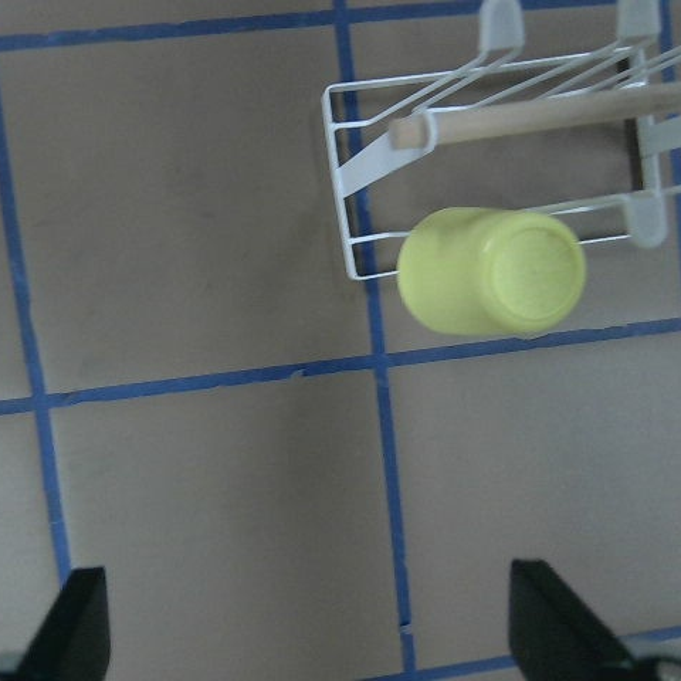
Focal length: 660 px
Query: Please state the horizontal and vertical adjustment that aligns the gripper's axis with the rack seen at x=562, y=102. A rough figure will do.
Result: 0.12m right, 0.15m up
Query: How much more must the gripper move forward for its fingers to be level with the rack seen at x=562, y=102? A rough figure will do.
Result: 0.15m
